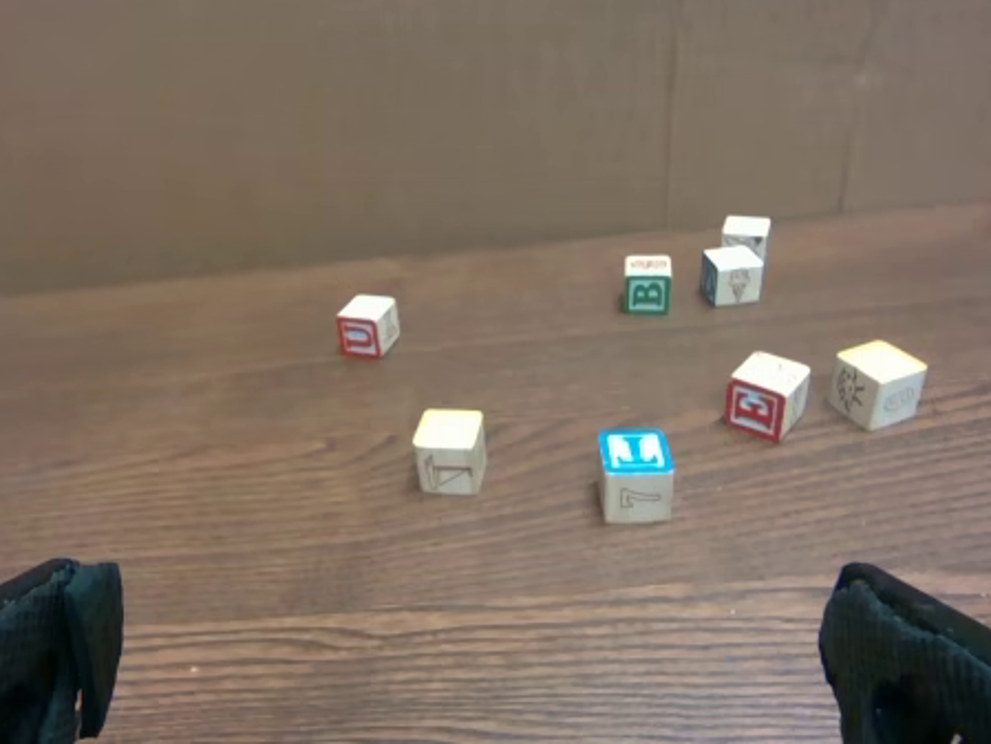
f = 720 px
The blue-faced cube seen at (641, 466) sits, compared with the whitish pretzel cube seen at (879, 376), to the left in the photo.
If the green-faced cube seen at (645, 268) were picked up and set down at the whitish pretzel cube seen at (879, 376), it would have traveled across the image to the right.
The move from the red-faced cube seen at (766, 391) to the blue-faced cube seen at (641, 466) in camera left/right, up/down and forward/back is 7 centimeters to the left, 3 centimeters down and 4 centimeters back.
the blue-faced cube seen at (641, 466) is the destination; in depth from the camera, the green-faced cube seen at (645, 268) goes closer
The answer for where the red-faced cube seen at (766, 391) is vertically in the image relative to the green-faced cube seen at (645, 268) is down.
